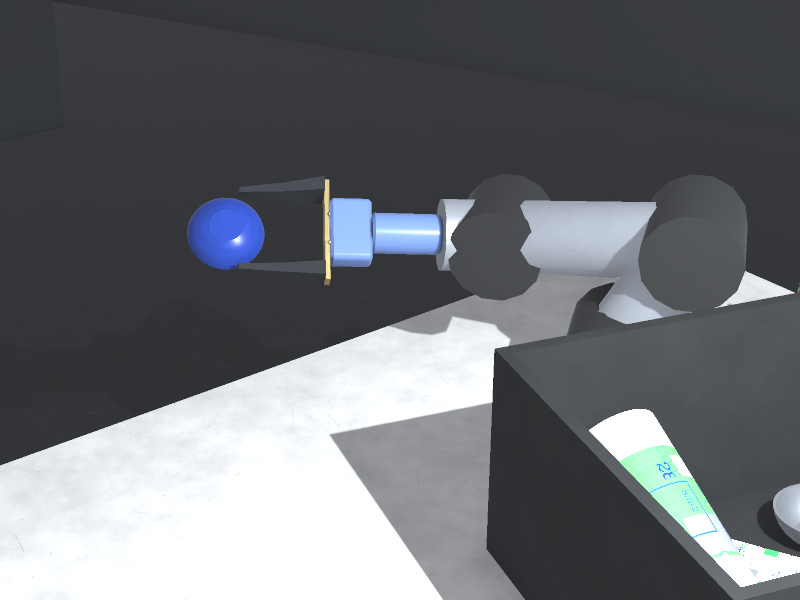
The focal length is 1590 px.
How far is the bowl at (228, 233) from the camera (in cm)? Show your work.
True size ≈ 8.2 cm
Endpoints: (187, 233), (263, 233)
Size in the image = 263 − 187 = 76 px
Depth = focal length × true size ÷ size in the image = 1590 × 8.2 ÷ 76 = 171.6 cm
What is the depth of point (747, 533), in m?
1.562
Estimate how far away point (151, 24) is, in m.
5.306
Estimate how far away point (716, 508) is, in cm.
160.1
